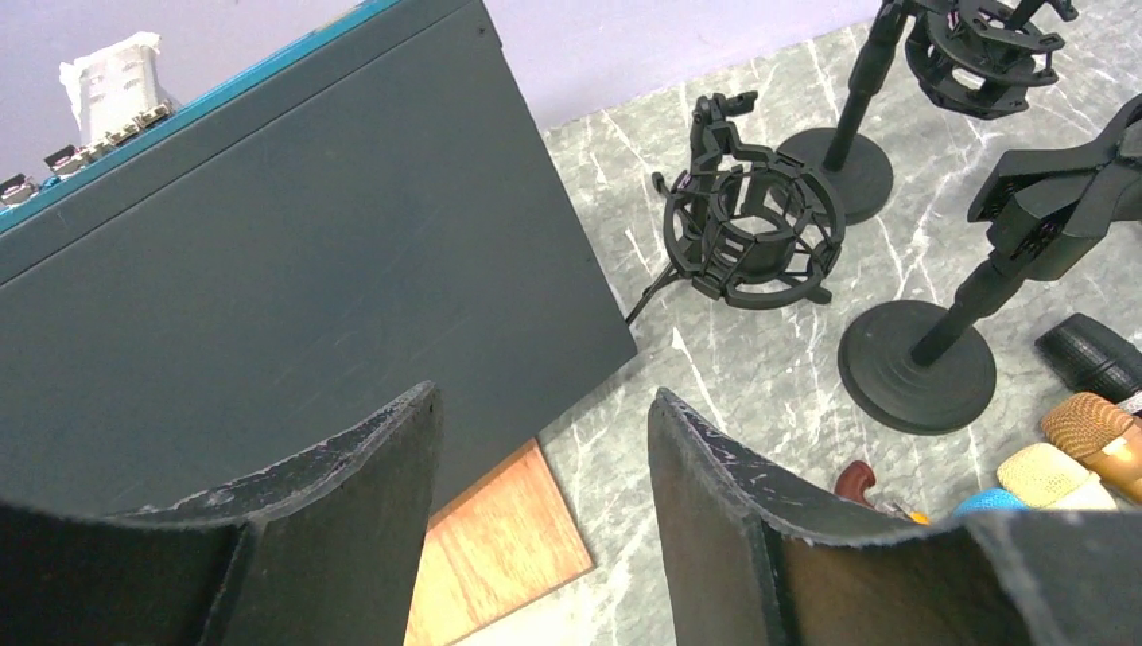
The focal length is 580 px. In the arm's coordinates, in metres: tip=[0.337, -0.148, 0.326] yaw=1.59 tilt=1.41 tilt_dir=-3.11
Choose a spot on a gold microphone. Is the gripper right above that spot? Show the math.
Gold microphone: at (1092, 429)
Spot straight below the gripper: (611, 565)
Error right in the image ≈ 0.319 m
Error up in the image ≈ 0.072 m
Image right, in the arm's axes = (cos(yaw), sin(yaw)) = (cos(1.59), sin(1.59)) = (-0.019, 1.000)
Image up, in the arm's axes = (-sin(yaw), cos(yaw)) = (-1.000, -0.019)
Move = error right × image right + error up × image up = 0.319 × (-0.019, 1.000) + 0.072 × (-1.000, -0.019) = (-0.078, 0.318) m
New position = tip + move = (0.337, -0.148) + (-0.078, 0.318) = (0.259, 0.170) m
Distance to move = √((-0.078)² + 0.318²) = 0.327 m
Lined up (within 0.02 m)? 0.327 ≥ 0.02, so no
